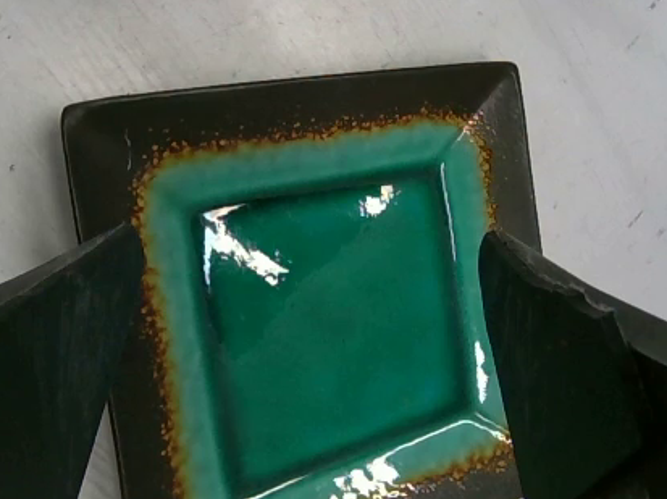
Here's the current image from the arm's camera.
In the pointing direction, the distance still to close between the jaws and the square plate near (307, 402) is 1.2 cm.
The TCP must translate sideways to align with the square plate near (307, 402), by 0.5 cm left.
